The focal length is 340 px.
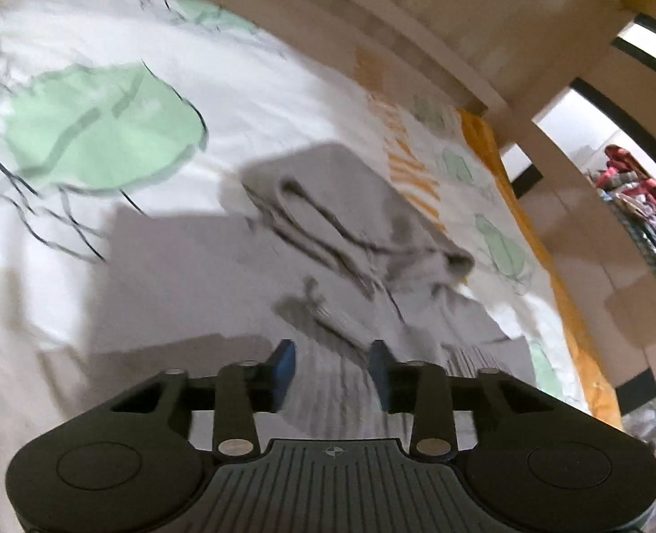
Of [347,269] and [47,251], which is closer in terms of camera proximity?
[47,251]

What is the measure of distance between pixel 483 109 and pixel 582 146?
67.1 cm

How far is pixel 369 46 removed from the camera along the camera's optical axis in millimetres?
843

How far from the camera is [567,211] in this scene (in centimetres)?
76.9

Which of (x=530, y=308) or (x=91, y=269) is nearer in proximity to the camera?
(x=91, y=269)

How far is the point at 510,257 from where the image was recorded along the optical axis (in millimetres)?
561

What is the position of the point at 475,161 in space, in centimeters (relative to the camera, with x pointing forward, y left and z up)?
(81.0, -39.7, 28.6)

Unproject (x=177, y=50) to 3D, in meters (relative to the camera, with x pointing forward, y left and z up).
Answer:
(0.359, 0.211, 0.303)

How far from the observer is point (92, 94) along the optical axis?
0.24 m

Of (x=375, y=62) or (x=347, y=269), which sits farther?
(x=375, y=62)

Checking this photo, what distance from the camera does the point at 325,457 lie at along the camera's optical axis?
5.8cm

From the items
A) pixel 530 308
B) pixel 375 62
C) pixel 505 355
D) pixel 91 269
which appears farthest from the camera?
pixel 375 62

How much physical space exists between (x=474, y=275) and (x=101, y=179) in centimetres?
45.1

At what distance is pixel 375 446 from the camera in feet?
0.20

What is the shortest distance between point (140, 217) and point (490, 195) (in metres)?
0.74

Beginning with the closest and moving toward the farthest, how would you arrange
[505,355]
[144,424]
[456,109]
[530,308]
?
[144,424]
[505,355]
[530,308]
[456,109]

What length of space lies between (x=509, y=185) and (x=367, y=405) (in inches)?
36.21

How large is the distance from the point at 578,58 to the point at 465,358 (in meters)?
1.21

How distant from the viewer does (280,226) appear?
0.805ft

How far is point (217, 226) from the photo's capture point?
0.23 meters

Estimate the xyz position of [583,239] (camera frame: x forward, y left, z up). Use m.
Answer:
(0.706, -0.691, 0.076)

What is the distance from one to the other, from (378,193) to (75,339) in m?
0.34

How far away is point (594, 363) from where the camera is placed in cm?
51.0
